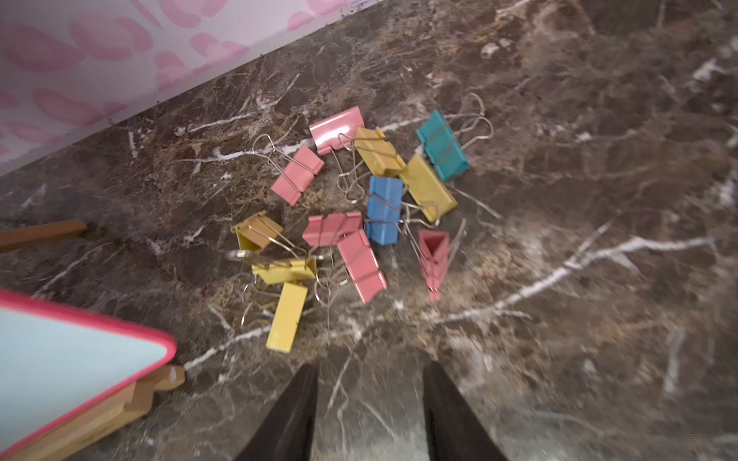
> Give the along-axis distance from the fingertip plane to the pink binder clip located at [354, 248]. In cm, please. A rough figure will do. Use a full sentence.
Looking down the gripper's axis, the fingertips are behind the pink binder clip located at [354, 248] by 12 centimetres.
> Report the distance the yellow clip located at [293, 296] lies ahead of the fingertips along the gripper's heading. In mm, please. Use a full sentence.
Counting only the direction the gripper points, the yellow clip located at [293, 296] is ahead of the jaw tips by 109 millimetres.
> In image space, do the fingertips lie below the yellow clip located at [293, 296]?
Yes.
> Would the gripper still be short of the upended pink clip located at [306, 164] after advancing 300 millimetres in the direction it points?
No
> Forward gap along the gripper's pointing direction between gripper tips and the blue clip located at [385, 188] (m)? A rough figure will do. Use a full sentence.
The gripper's remaining advance to be level with the blue clip located at [385, 188] is 0.14 metres.
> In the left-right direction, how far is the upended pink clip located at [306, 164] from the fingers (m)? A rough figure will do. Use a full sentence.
The arm's lateral step to align the jaws with the upended pink clip located at [306, 164] is 0.06 metres to the left.
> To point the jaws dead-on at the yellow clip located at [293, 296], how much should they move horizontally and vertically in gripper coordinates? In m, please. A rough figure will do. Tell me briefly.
Move 0.06 metres to the left and 0.06 metres down.
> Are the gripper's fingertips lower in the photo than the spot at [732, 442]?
No.
